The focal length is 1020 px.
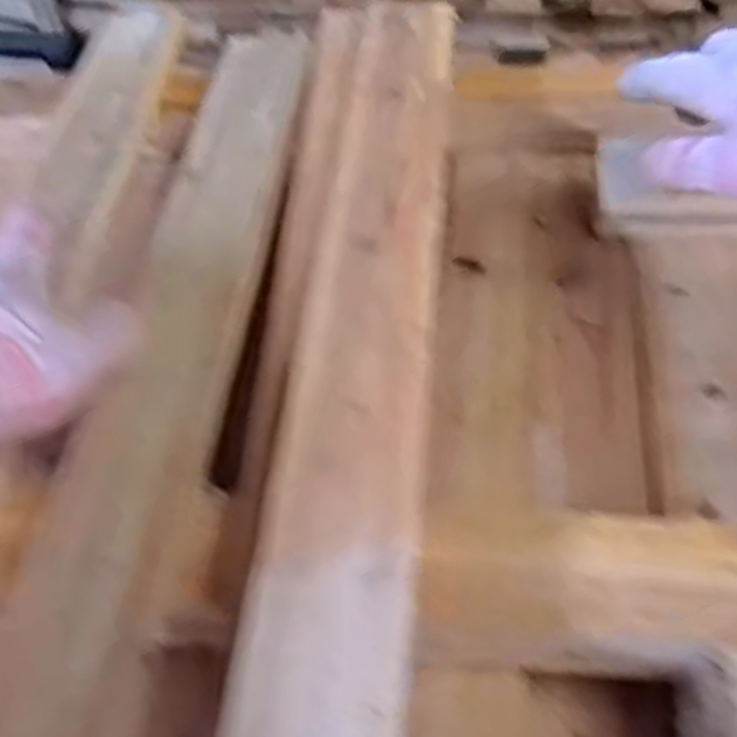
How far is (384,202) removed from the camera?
1.623 ft

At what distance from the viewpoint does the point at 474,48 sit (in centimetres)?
89.9

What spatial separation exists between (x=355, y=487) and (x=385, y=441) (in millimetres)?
26

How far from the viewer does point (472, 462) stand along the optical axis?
44.9 cm

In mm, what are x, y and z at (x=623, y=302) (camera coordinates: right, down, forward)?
(131, -34, 529)

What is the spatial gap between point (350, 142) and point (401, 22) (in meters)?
0.13

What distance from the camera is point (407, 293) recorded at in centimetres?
44.9

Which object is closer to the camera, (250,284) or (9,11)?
(250,284)

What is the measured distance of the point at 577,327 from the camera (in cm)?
51.7

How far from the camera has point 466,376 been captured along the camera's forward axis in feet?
1.62

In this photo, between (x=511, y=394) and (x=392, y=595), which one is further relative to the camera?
(x=511, y=394)

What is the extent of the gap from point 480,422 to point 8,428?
212mm

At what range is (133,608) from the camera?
1.187ft

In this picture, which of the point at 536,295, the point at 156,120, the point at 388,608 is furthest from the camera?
the point at 156,120

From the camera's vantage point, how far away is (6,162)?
2.118 ft

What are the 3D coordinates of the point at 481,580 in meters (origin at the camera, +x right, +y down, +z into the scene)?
(0.042, 0.079, 0.376)

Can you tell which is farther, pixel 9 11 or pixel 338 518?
pixel 9 11

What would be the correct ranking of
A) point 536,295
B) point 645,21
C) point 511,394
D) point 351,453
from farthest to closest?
point 645,21 → point 536,295 → point 511,394 → point 351,453

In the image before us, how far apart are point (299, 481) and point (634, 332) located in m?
0.22

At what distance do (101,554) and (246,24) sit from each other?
662 millimetres

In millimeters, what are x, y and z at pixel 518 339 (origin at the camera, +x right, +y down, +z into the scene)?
(75, -14, 513)

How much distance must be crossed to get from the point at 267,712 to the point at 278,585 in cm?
4.5

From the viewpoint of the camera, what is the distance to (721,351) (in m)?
0.50
